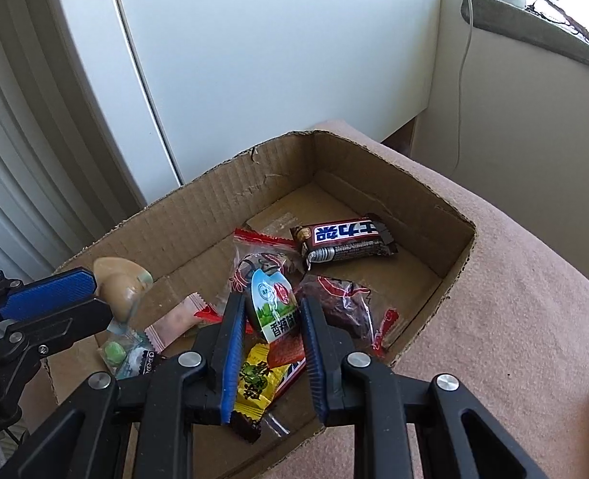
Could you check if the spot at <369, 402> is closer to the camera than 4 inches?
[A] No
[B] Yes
B

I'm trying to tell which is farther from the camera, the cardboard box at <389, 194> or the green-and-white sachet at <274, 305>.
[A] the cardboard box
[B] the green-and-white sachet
A

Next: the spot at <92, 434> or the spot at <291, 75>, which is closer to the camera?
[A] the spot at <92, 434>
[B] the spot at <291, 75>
A

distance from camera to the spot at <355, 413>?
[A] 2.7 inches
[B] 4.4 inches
A

